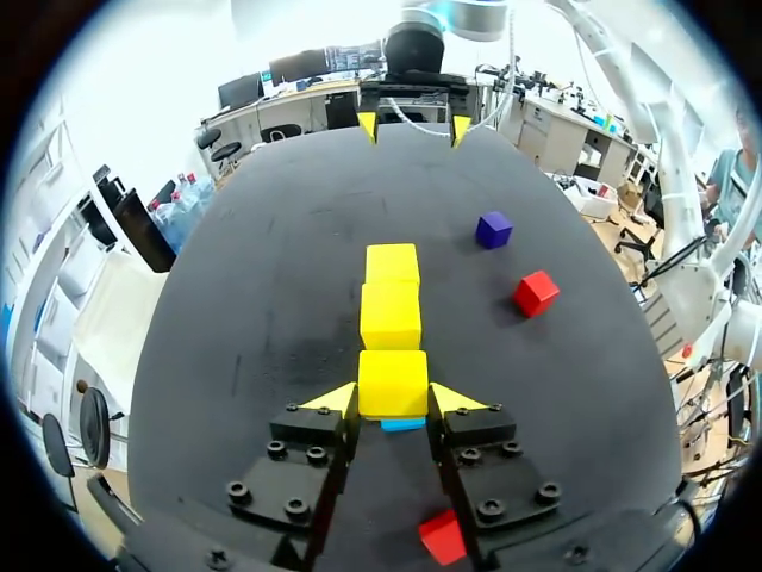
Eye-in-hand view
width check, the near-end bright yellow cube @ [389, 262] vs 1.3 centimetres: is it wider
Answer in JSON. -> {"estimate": true}
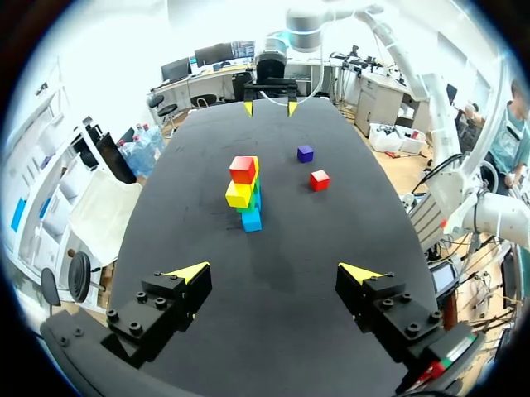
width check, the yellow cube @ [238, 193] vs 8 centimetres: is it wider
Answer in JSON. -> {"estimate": false}
